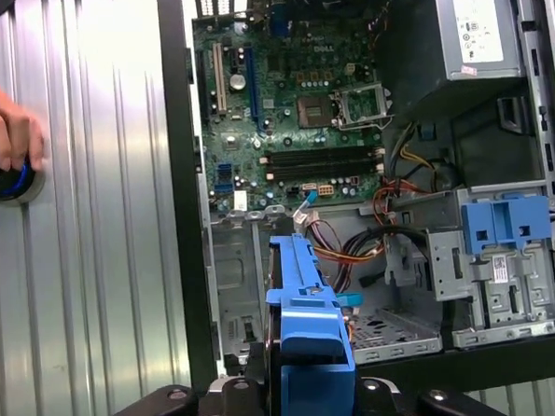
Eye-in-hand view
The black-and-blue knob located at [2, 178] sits 39.7 centimetres from the camera.
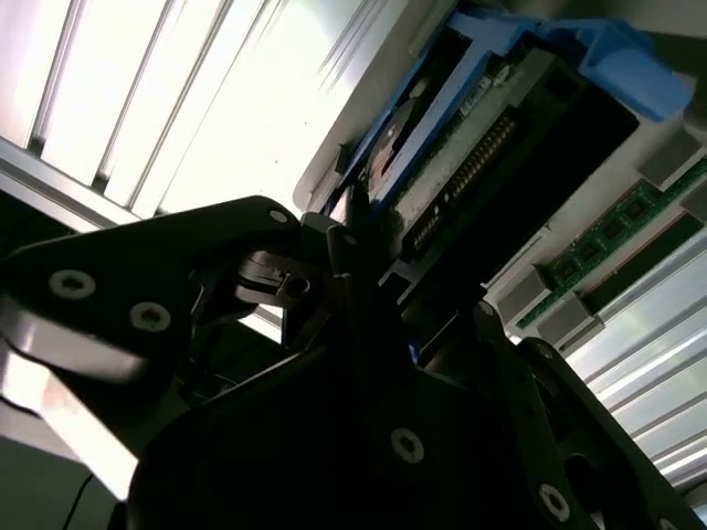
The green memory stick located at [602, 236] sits 24.5 centimetres from the camera.
